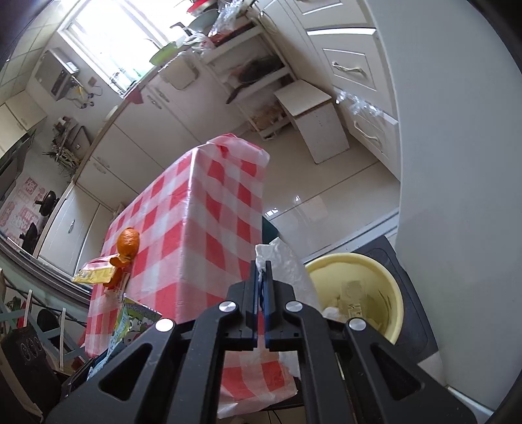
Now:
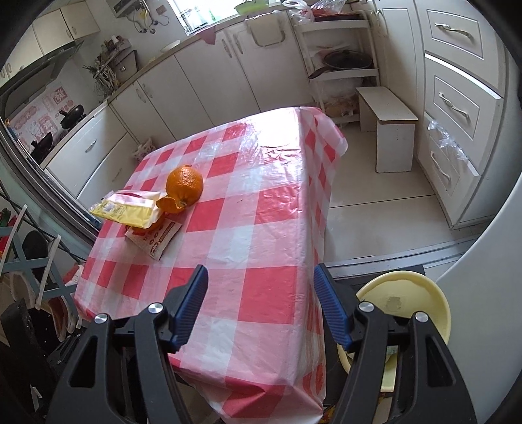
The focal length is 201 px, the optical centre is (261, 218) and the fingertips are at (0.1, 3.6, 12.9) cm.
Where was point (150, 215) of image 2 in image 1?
[111, 272]
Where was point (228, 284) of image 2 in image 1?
[149, 305]
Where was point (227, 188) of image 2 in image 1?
[150, 238]
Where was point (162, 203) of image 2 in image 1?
[113, 262]
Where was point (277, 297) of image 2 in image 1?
[167, 306]
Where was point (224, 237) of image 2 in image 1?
[148, 274]
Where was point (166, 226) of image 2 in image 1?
[122, 277]
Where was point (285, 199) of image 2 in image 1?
[175, 234]
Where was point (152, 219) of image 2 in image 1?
[111, 275]
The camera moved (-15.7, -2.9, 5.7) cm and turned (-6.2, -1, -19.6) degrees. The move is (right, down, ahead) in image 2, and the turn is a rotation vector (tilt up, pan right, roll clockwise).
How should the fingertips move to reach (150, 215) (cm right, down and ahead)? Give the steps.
Same point in image 1: (111, 272)
Lens distortion: too large to triangulate
Depth ≈ 28.9 cm
Right of the camera ≈ -17.8 cm
Down from the camera ≈ -0.5 cm
From the fingertips = (right, down, depth) - fingertips = (-17.8, -0.5, 28.9) - (0.1, 3.6, 12.9) = (-17.9, -4.1, 16.0) cm
Between the fingers? no
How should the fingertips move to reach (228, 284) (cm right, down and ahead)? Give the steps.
Same point in image 1: (149, 305)
Lens distortion: too large to triangulate
Depth ≈ 20.2 cm
Right of the camera ≈ -3.4 cm
Down from the camera ≈ 6.9 cm
From the fingertips = (right, down, depth) - fingertips = (-3.4, 6.9, 20.2) - (0.1, 3.6, 12.9) = (-3.5, 3.3, 7.3) cm
Between the fingers? no
